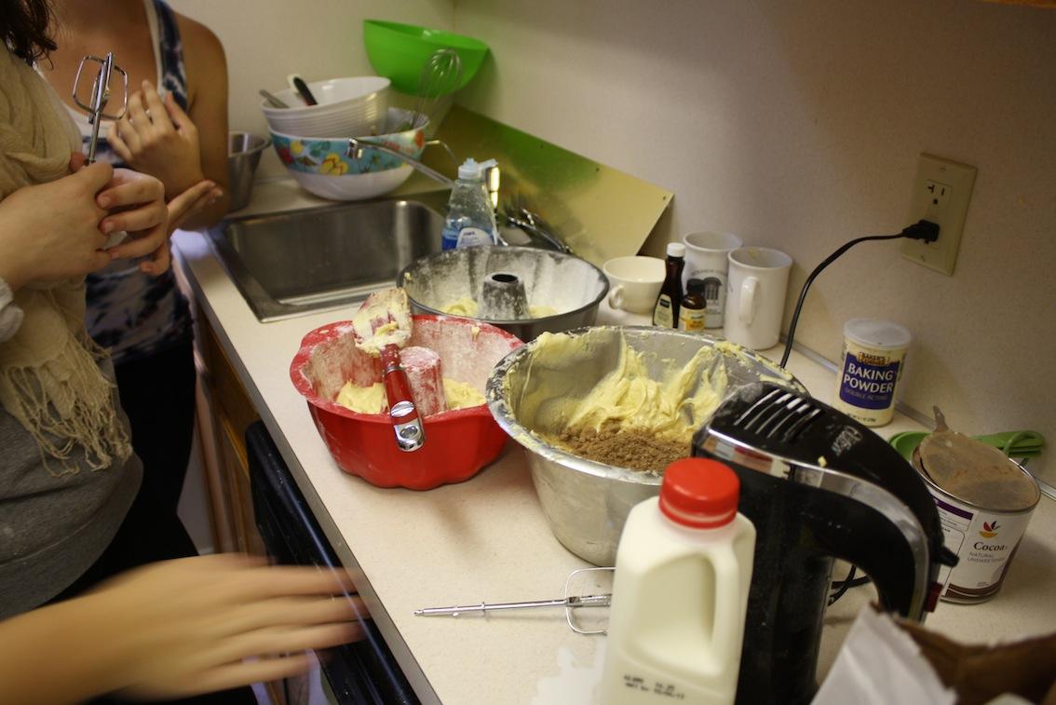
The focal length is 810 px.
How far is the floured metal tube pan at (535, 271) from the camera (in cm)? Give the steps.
Endpoints: (400, 273), (599, 307)
True span ≈ 32.8 cm
Span in the image = √((599 - 400)² + (307 - 273)²) = 202 px
Depth = focal length · true span / span in the image = 810 · 32.8 / 202 = 131.5 cm
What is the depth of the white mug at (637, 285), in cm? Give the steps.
Endpoints: (602, 268), (665, 268)
True span ≈ 10.5 cm
Span in the image = 665 - 602 = 63 px
Depth = focal length · true span / span in the image = 810 · 10.5 / 63 = 135.0 cm
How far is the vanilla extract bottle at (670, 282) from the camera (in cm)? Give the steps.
Endpoints: (677, 242), (665, 328)
True span ≈ 13.1 cm
Span in the image = √((677 - 665)² + (328 - 242)²) = 87 px
Depth = focal length · true span / span in the image = 810 · 13.1 / 87 = 122.0 cm
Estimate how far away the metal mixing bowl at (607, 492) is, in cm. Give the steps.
Endpoints: (561, 545), (764, 357)
True span ≈ 29.2 cm
Span in the image = √((764 - 561)² + (545 - 357)²) = 277 px
Depth = focal length · true span / span in the image = 810 · 29.2 / 277 = 85.4 cm
